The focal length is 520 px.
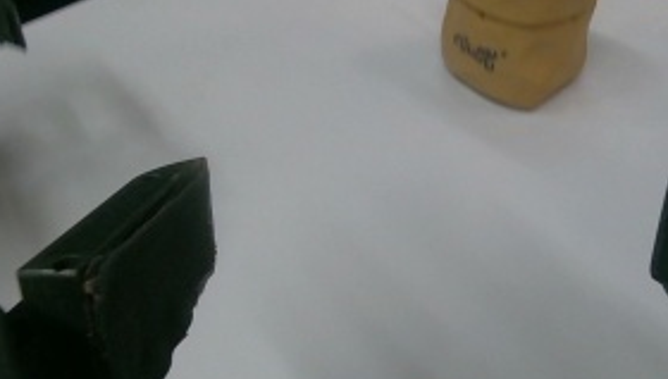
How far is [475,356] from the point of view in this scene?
8.11 inches

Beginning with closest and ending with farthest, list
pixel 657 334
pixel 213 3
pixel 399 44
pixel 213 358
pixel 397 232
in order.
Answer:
pixel 657 334 < pixel 213 358 < pixel 397 232 < pixel 399 44 < pixel 213 3

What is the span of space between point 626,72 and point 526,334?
184 millimetres

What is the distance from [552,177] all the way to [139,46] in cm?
31.4

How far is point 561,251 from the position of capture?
0.747ft

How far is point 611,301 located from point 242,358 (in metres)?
0.16

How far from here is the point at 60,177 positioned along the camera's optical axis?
321 mm

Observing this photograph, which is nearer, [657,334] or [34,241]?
[657,334]

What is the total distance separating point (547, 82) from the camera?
0.27 metres

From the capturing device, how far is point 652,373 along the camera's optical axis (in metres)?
0.19

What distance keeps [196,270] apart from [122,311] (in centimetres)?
1.9

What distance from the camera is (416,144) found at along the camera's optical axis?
28.7cm

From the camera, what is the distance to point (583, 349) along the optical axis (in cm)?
19.9

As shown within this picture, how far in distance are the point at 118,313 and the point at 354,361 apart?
0.16 meters

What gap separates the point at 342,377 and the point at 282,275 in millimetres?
58

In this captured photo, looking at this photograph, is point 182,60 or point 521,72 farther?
point 182,60

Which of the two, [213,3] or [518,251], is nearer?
[518,251]

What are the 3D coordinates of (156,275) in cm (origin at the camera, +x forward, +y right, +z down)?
(7.5, -2.4, 1.2)

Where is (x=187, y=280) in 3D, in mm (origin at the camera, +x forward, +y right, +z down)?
(84, -22, 14)

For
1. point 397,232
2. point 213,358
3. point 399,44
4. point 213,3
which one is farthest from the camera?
point 213,3

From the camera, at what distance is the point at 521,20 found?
0.802ft

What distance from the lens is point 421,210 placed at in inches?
10.10

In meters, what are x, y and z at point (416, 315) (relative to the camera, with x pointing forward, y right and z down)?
(0.222, 0.036, 0.054)
